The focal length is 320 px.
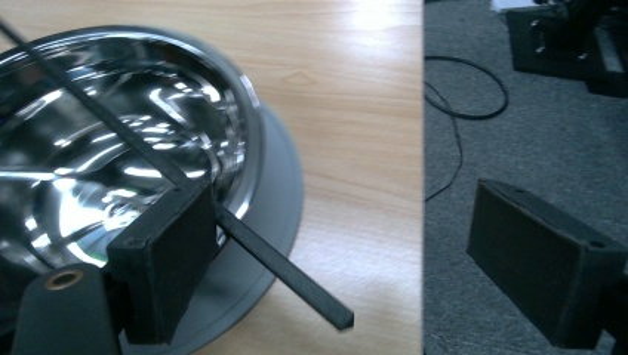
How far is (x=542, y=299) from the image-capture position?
6.9cm

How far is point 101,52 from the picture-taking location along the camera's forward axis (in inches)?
5.92

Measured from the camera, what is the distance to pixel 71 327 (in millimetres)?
49

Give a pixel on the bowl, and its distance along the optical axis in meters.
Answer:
(111, 156), 0.154 meters

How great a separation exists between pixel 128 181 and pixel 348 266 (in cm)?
11.2

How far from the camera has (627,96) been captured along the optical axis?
1.05 meters

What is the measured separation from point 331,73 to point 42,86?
0.496ft

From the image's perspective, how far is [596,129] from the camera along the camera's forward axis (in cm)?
98.4

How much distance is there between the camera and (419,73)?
21.0 cm

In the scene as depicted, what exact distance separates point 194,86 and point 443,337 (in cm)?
77.1

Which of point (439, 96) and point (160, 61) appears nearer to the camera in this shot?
point (160, 61)

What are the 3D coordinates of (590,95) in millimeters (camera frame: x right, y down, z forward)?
(908, -268, 1048)

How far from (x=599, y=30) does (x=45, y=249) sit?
1.67 m

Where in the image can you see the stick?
[289, 278]

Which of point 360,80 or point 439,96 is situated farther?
point 439,96

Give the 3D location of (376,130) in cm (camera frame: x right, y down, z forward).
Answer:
(3.7, -2.7, 18.7)

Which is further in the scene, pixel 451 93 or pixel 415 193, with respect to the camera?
pixel 451 93

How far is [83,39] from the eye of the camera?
0.479 feet

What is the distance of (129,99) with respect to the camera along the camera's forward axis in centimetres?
16.0
